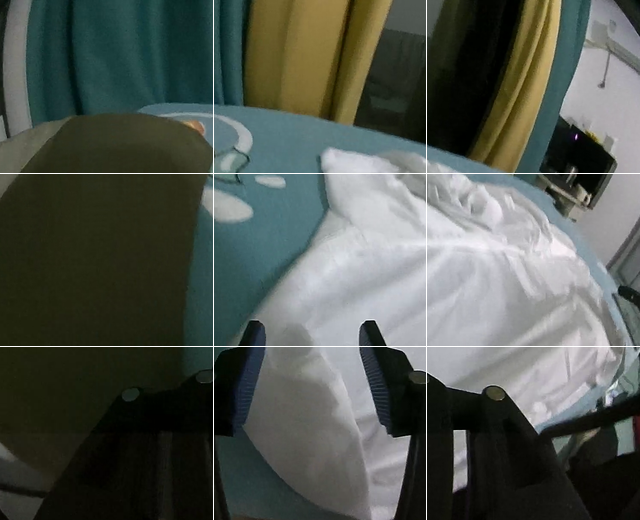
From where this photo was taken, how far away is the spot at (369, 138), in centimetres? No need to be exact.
41 centimetres
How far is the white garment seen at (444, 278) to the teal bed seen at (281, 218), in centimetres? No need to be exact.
15 centimetres
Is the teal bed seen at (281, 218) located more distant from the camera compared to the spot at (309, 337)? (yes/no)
yes
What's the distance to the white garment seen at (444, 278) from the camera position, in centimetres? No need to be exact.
22 centimetres
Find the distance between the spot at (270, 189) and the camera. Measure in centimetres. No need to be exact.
24 centimetres
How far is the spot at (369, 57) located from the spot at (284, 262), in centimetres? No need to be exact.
47 centimetres
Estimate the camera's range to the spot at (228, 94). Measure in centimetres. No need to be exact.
43 centimetres
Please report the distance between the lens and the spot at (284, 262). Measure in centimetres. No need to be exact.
18 centimetres
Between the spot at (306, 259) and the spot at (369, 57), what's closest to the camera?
the spot at (306, 259)
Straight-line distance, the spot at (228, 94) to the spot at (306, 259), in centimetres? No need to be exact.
43 centimetres
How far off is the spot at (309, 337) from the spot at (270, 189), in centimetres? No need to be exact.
15 centimetres
